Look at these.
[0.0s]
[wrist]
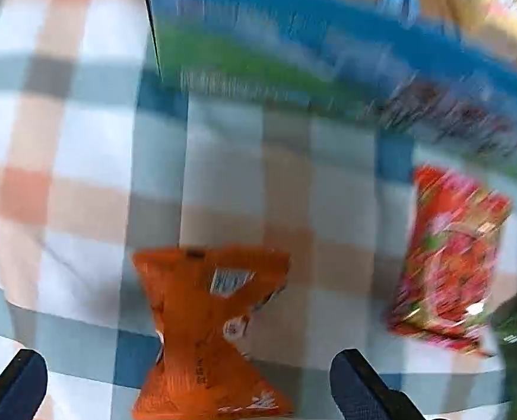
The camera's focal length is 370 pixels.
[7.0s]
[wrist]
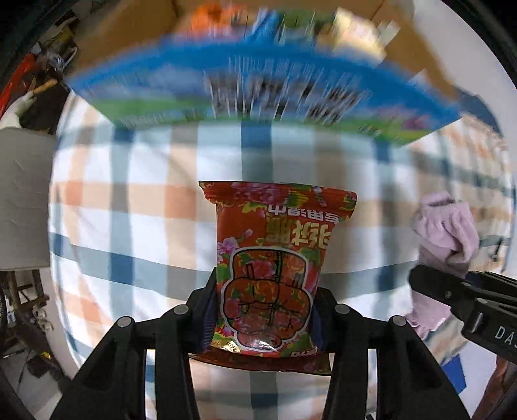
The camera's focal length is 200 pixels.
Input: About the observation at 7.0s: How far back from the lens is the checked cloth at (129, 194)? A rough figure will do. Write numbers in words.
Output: Fifteen centimetres
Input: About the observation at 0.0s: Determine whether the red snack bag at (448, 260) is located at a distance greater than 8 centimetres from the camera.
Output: Yep
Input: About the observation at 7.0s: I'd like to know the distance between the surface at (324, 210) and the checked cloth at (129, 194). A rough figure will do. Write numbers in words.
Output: Sixteen centimetres
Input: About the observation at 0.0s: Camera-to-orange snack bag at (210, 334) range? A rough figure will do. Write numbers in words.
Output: Fifteen centimetres
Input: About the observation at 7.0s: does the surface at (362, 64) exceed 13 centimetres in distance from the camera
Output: Nope
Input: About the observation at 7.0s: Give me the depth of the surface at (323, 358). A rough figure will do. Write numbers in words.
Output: Eight centimetres
